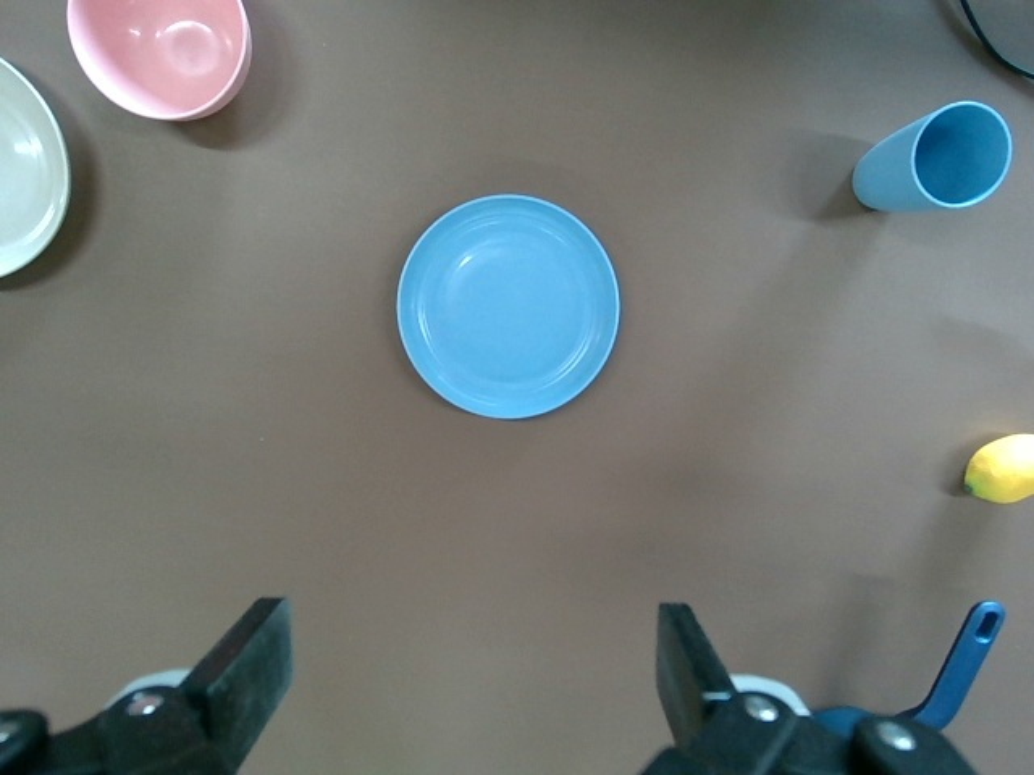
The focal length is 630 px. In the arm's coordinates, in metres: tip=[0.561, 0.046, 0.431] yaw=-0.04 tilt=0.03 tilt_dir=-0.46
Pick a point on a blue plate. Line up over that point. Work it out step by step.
Blue plate: pixel (508, 305)
Going straight down, the gripper lands at: (491, 395)
Offset right in the picture: about 0.017 m
Offset up in the picture: about 0.083 m
Picture right, in the arm's axes = (cos(yaw), sin(yaw)) = (cos(-0.04), sin(-0.04)) = (0.999, -0.040)
Picture up, in the arm's axes = (-sin(yaw), cos(yaw)) = (0.040, 0.999)
Move = offset right * picture right + offset up * picture up = 0.017 * (0.999, -0.040) + 0.083 * (0.040, 0.999) = (0.020, 0.082) m
Target = tip + move = (0.561, 0.046) + (0.020, 0.082) = (0.581, 0.128) m
Distance to move = sqrt(0.020^2 + 0.082^2) = 0.084 m
Lined up to begin with (within 0.02 m)? 0.084 >= 0.02, so no
